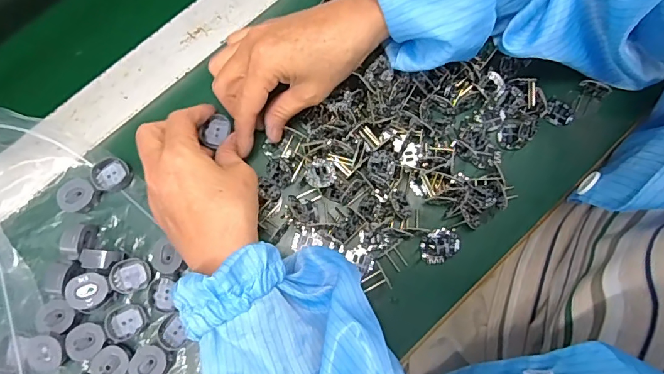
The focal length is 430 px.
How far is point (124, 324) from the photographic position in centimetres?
33.0

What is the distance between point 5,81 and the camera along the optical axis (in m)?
0.368

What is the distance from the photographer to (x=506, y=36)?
0.337m

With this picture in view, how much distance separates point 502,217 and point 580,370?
131 millimetres

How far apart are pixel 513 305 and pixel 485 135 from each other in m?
0.163

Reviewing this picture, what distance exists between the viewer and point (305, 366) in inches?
10.91

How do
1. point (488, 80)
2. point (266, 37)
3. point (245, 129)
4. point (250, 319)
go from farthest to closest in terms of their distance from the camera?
1. point (488, 80)
2. point (245, 129)
3. point (266, 37)
4. point (250, 319)

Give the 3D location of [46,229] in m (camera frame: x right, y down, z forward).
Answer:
(-0.230, 0.034, 0.351)

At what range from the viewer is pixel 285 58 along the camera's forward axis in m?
0.295

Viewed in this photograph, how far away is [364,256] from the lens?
0.345 m

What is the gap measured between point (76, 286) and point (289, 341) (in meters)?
0.168

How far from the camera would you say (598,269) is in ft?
0.961

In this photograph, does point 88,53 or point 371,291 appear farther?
point 88,53

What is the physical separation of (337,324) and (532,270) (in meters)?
0.223

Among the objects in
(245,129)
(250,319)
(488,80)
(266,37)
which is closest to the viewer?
(250,319)

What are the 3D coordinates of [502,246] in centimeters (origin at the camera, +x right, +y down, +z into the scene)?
(13.9, 4.8, 35.2)

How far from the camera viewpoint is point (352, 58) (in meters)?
0.309

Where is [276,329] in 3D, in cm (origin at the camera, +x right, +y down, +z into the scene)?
(-3.5, 9.0, 27.6)

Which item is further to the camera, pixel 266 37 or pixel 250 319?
pixel 266 37

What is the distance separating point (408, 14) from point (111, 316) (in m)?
0.310

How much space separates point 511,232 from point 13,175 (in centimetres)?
40.8

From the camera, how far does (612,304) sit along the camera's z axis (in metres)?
0.281
